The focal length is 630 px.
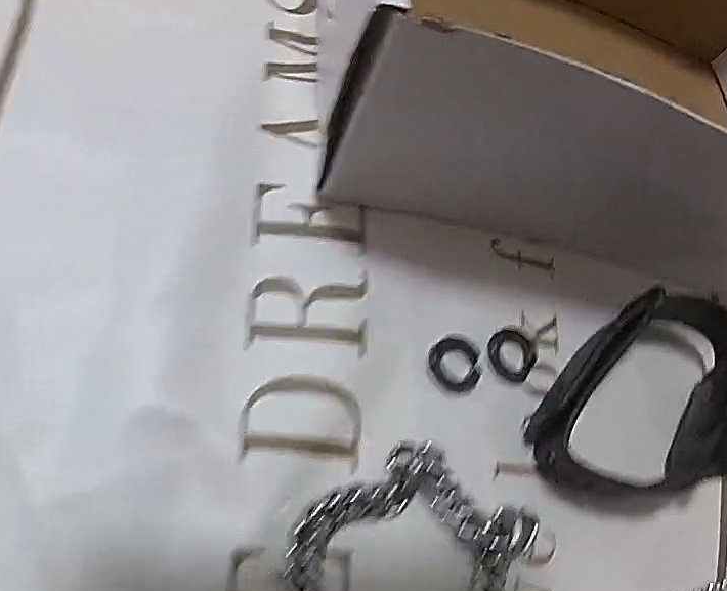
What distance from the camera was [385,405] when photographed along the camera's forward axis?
0.148 m

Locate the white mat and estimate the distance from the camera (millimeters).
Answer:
[110,282], 141 millimeters

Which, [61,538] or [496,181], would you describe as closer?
[61,538]

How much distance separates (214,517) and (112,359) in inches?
1.71

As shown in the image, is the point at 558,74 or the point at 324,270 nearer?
the point at 558,74

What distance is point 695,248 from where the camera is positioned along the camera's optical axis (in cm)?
16.6

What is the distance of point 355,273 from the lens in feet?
0.517

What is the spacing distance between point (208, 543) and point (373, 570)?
3.9 centimetres

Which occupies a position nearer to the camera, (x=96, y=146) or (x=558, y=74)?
(x=558, y=74)

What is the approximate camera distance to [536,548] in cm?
14.7

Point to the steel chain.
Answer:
(376, 558)

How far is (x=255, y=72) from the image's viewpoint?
0.173 meters

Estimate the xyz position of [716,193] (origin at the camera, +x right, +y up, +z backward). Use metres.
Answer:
(0.087, 0.030, -0.137)

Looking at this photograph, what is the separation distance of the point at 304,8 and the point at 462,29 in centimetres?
10.4

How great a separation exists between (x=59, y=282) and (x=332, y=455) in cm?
7.7

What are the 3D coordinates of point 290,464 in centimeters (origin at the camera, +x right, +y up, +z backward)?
(-1.6, -3.8, -13.7)

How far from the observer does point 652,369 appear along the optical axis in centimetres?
17.6

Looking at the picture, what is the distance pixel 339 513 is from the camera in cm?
13.7

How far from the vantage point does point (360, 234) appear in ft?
0.532
